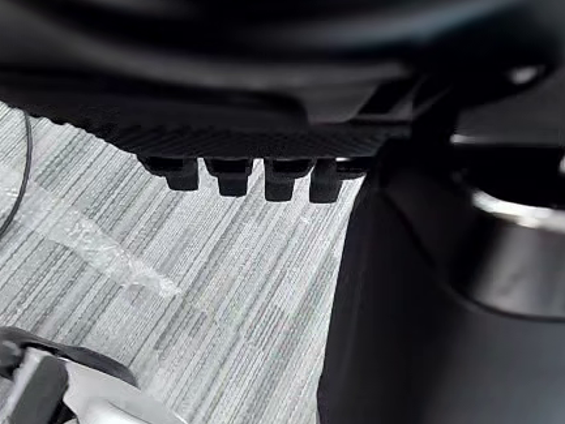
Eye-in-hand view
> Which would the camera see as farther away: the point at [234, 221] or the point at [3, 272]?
point at [234, 221]
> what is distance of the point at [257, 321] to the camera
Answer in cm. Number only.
66.8
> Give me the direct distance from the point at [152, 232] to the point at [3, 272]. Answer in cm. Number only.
20.7
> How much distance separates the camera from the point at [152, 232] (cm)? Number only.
61.0
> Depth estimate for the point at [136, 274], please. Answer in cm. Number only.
59.0
